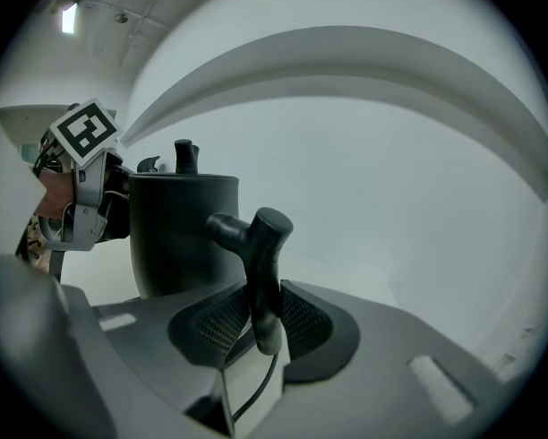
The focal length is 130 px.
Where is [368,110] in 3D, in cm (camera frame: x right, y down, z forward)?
(29.9, -33.5, 30.2)

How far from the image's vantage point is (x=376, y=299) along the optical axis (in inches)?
11.74

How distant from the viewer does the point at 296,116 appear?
0.401m

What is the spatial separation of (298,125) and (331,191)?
25.3 centimetres

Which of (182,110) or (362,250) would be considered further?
(182,110)

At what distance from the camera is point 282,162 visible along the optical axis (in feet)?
1.508

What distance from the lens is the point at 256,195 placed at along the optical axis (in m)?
0.533

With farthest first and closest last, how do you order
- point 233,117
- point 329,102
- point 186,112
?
1. point 186,112
2. point 233,117
3. point 329,102

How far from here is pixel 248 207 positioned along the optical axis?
561 millimetres

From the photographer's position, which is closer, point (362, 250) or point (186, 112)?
point (362, 250)

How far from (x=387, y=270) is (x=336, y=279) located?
0.195m

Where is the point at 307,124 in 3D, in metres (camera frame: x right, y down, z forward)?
(0.116, -0.318, 0.394)

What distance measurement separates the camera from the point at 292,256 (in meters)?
0.461

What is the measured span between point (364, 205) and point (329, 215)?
117 millimetres

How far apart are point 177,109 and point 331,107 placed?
105.0 centimetres

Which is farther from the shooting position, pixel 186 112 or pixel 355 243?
pixel 186 112

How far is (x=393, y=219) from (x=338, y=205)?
0.182m

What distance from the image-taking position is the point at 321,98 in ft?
1.147

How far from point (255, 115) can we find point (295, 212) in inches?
16.82

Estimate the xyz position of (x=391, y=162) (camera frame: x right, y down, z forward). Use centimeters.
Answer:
(35.2, -16.5, 31.2)

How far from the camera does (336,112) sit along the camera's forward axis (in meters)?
0.345

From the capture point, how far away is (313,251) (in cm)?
47.5

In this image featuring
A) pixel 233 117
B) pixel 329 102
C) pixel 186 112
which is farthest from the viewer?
pixel 186 112
